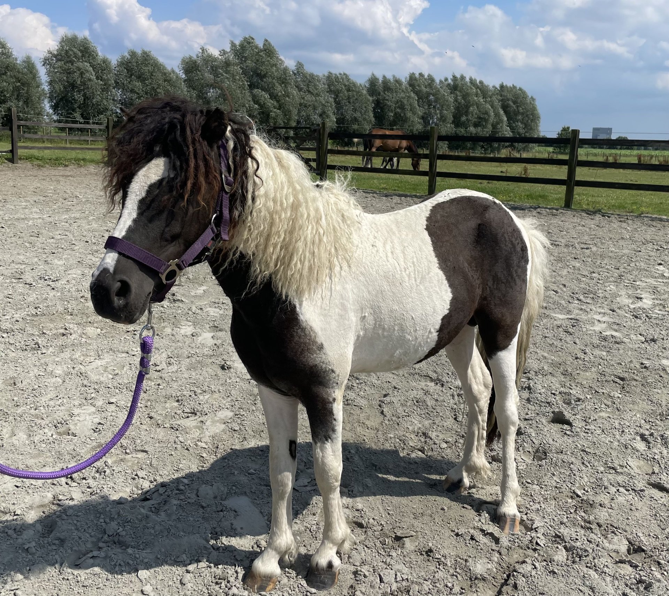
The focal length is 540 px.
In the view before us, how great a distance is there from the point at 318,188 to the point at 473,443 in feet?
5.78

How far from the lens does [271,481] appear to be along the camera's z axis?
2414 millimetres

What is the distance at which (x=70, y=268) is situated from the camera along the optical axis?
631cm

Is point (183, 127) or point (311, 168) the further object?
point (311, 168)

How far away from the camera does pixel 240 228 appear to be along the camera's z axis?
1960 millimetres

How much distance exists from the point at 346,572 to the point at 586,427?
2.00m

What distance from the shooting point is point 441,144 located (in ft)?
144

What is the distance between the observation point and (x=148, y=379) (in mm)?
4098

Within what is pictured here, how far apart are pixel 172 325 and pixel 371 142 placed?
19448 mm

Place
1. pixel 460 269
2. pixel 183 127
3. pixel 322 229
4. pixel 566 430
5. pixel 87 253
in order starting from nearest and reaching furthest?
pixel 183 127
pixel 322 229
pixel 460 269
pixel 566 430
pixel 87 253

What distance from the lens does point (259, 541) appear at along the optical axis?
2.62 metres

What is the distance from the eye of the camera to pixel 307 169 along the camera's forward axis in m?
2.24

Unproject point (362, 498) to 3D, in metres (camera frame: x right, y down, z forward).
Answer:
(0.15, 1.09, 2.93)

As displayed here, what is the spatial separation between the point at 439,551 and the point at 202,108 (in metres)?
2.17

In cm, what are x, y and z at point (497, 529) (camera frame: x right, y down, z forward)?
(82, 117, 272)

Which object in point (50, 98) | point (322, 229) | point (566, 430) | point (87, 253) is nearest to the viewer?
point (322, 229)

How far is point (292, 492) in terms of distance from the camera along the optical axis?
285 cm

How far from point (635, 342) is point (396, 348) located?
3.40 metres

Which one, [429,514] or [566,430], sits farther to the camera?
[566,430]

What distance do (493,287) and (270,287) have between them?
1256 mm

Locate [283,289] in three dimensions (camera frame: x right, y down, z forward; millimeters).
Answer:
(-195, -34, 2084)

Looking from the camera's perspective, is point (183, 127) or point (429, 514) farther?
point (429, 514)

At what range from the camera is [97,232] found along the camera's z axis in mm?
8031
